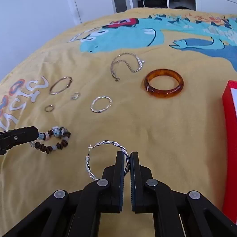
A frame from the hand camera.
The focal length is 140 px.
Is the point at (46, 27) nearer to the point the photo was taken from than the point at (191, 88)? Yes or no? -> No.
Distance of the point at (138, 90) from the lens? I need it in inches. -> 10 in.
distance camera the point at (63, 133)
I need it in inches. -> 8 in.
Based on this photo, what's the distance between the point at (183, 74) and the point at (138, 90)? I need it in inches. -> 4 in.
